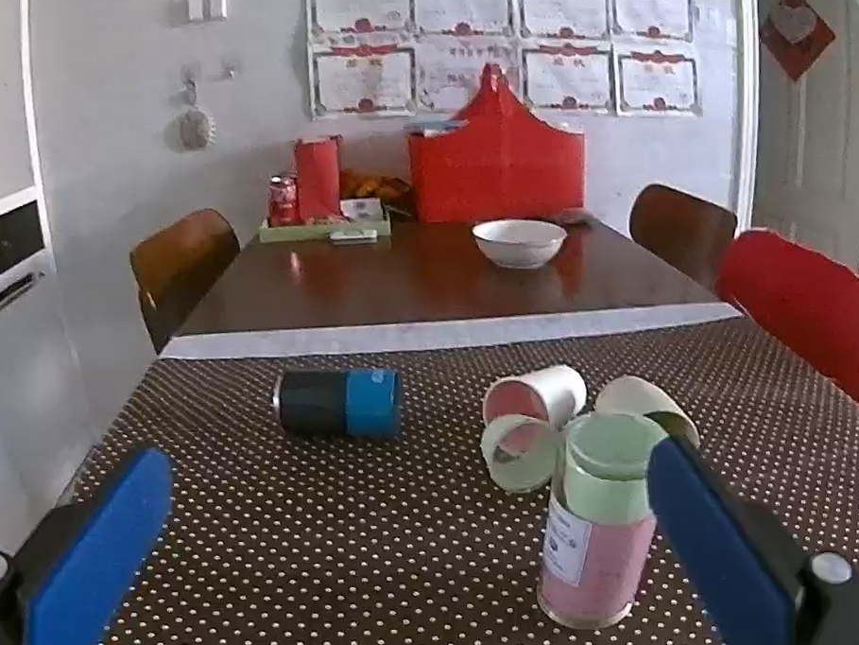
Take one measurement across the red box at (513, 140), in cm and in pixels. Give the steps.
Real span ≈ 43.4 cm
Edge pixels: (408, 150), (582, 135)
Apparent span = √((582 − 408)² + (150 − 135)²) = 175 px
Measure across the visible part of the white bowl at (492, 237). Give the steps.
Real span ≈ 15.4 cm
Edge pixels: (477, 244), (561, 244)
Apparent span = 561 − 477 = 84 px
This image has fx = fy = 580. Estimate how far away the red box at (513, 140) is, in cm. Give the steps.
Depth = focal length × real span ÷ apparent span = 580 × 43.4 ÷ 175 = 143.8 cm
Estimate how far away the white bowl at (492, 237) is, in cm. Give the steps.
Depth = focal length × real span ÷ apparent span = 580 × 15.4 ÷ 84 = 106.3 cm
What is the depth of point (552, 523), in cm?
32.7
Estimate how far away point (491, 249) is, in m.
1.051
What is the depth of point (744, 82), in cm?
153.3
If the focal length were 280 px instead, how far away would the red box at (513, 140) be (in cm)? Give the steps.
Depth = focal length × real span ÷ apparent span = 280 × 43.4 ÷ 175 = 69.4 cm
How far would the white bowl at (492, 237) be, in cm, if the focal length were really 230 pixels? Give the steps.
Depth = focal length × real span ÷ apparent span = 230 × 15.4 ÷ 84 = 42.2 cm
